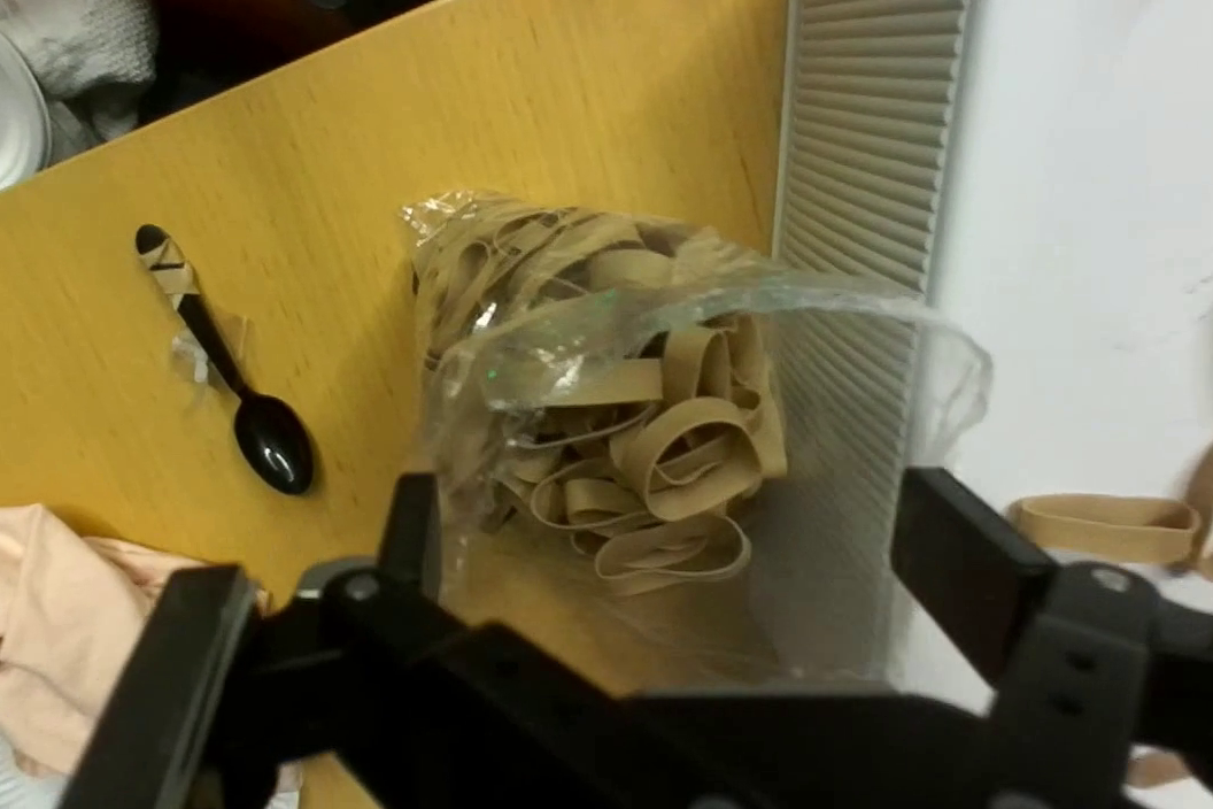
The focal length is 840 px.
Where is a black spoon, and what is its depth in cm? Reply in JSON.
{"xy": [273, 440], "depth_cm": 44.4}
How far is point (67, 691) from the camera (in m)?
0.424
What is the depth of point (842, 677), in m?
0.337
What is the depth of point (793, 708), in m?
0.098
